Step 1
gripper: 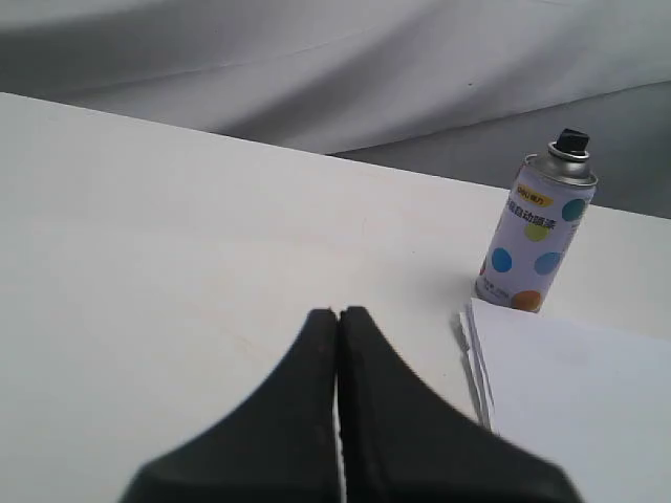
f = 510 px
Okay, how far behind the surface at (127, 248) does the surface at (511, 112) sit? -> 38.7cm.
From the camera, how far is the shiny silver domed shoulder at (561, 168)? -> 39.4cm.
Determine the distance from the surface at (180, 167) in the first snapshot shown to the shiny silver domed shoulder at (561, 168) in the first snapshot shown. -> 38.5cm.
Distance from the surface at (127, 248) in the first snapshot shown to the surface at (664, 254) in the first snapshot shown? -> 53.5cm.
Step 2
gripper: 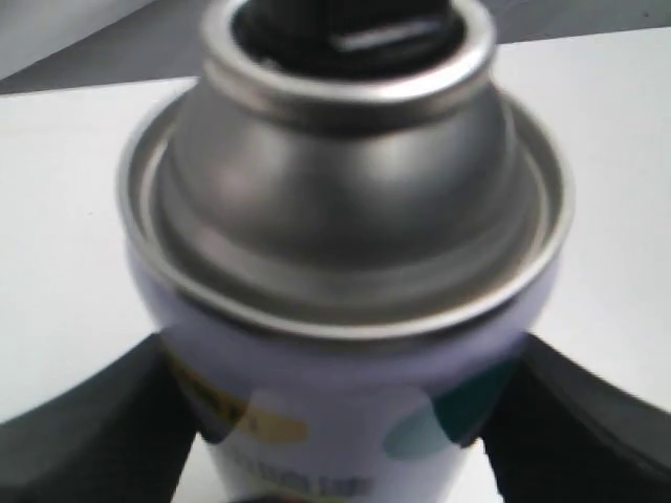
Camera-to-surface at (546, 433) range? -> 8.5cm.
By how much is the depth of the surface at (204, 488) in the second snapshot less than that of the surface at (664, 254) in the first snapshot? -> 36.9cm.
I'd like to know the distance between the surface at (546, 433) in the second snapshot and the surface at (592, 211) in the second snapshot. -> 19.1cm.
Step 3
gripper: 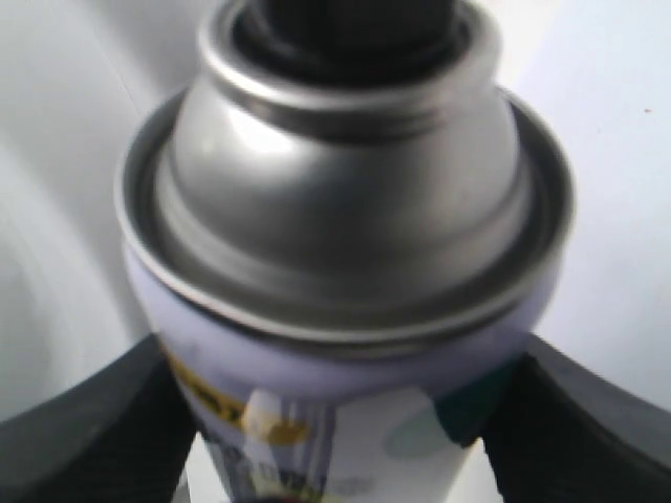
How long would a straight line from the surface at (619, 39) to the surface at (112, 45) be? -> 56.3cm.
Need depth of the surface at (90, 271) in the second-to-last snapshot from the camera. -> 24.2cm.
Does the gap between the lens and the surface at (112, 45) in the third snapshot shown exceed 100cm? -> No.
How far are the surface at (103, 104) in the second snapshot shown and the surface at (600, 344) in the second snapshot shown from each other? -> 29.8cm.
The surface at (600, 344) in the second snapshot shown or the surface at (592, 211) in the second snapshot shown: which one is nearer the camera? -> The surface at (600, 344) in the second snapshot shown.
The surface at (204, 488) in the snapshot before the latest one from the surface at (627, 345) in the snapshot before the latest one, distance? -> 16.9cm.
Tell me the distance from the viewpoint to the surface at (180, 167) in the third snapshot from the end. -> 57.1cm.
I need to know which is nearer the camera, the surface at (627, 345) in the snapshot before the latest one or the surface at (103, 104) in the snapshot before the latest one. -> The surface at (627, 345) in the snapshot before the latest one.
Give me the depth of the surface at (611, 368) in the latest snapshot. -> 17.5cm.
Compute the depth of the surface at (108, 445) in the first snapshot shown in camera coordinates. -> 28.5cm.
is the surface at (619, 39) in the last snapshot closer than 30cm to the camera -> Yes.
